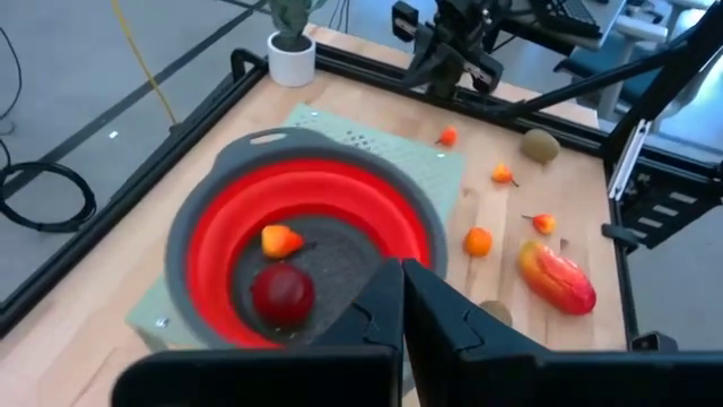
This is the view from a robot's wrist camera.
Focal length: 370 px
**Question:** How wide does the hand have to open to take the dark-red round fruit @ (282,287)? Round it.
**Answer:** About 0.05 m

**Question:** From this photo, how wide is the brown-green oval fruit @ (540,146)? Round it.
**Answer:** About 0.07 m

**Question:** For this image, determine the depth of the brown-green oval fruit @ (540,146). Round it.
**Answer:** About 0.70 m

